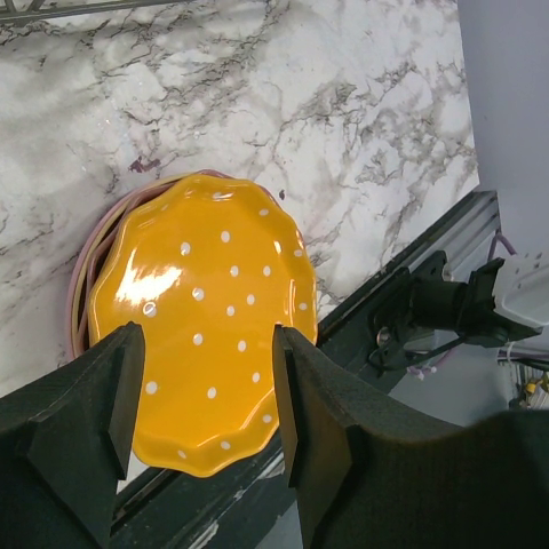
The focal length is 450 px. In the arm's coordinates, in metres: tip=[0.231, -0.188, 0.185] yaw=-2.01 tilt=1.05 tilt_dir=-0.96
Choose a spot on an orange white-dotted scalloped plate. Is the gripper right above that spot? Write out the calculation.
Orange white-dotted scalloped plate: at (207, 268)
Where the gripper would land: (37, 305)
Gap right in the picture: about 0.096 m
Gap up in the picture: about 0.023 m
Picture right, in the arm's axes = (cos(yaw), sin(yaw)) = (cos(-2.01), sin(-2.01)) = (-0.425, -0.905)
Picture up, in the arm's axes = (-sin(yaw), cos(yaw)) = (0.905, -0.425)
Move = gap right * picture right + gap up * picture up = 0.096 * (-0.425, -0.905) + 0.023 * (0.905, -0.425) = (-0.020, -0.097) m
Target = tip + move = (0.231, -0.188) + (-0.020, -0.097) = (0.211, -0.285) m
Distance to move = sqrt((-0.020)^2 + (-0.097)^2) = 0.099 m
Lined up (within 0.02 m)? 0.099 >= 0.02, so no
